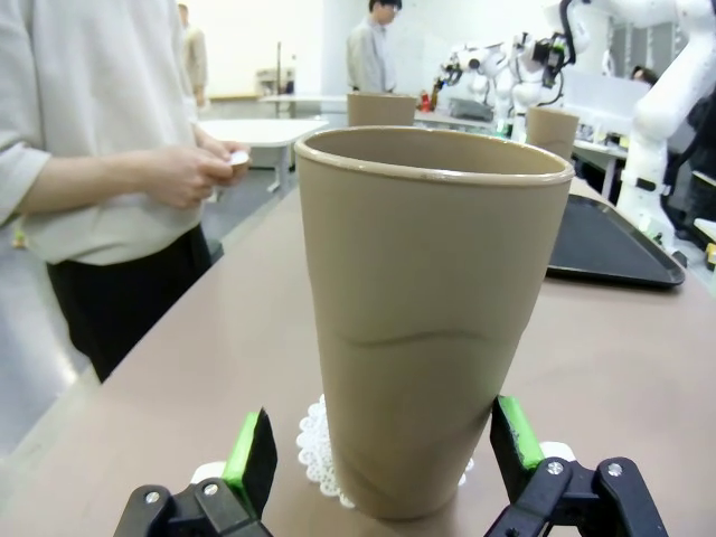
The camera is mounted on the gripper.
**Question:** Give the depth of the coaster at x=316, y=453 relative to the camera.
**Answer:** About 20.2 cm from the camera.

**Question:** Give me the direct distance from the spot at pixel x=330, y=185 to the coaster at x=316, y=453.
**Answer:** Somewhere around 15.9 cm.

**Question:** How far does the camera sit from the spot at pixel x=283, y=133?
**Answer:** It's roughly 128.4 cm from the lens.

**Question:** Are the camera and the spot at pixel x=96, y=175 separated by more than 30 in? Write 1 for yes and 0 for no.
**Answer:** 0

